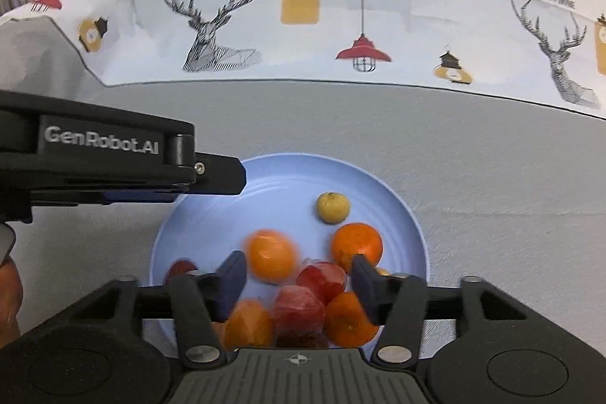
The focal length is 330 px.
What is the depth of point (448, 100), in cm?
38.6
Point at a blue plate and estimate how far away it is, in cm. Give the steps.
Location: (406, 222)
Edge pixels: (164, 220), (414, 215)
Size in the image = √((414 − 164)² + (220 − 215)²) = 250 px
Physical size ≈ 19.3 cm
Depth = focal length × physical size / size in the image = 330 × 19.3 / 250 = 25.5 cm
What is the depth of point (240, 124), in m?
0.365
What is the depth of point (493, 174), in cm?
29.7
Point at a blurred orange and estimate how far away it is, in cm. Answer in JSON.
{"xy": [271, 256], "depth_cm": 21.5}
